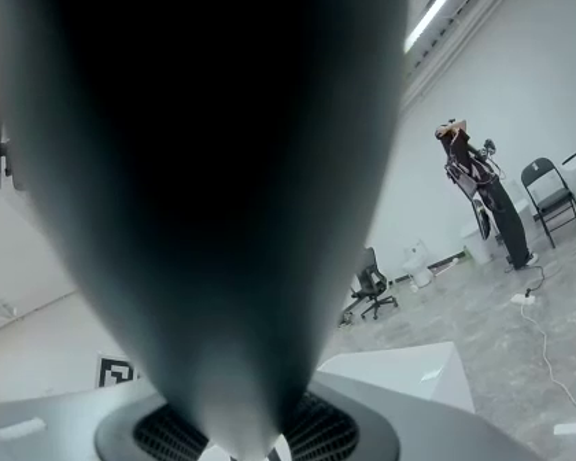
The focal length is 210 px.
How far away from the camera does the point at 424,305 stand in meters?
2.46

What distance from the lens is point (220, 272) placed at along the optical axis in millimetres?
49

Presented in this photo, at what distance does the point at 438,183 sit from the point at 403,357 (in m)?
3.28

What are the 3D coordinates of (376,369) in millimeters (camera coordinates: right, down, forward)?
(437, 625, 809)

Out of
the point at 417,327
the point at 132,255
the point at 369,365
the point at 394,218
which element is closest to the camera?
the point at 132,255

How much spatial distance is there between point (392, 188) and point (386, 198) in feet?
0.76

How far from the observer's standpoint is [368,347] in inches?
88.05

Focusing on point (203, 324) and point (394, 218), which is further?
point (394, 218)

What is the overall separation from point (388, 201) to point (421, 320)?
2.34 metres

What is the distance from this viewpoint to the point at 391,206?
3.83 m

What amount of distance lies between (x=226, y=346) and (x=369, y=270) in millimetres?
3341

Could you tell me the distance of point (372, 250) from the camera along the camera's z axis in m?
3.22

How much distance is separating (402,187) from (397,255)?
1331 mm

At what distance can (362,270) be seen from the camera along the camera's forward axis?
3.09 metres

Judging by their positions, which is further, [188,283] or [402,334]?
[402,334]

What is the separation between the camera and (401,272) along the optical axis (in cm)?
400.6

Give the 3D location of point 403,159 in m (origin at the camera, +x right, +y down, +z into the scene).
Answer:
(1.998, -1.244, 3.410)

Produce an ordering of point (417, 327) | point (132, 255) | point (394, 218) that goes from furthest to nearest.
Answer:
point (394, 218) > point (417, 327) > point (132, 255)

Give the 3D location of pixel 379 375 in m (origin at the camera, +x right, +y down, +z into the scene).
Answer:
(0.427, 0.612, 0.752)

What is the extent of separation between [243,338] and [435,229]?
162.99 inches

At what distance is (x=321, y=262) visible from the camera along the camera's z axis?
0.06 m

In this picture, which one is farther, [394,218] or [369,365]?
[394,218]

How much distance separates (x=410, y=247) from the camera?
11.431 feet
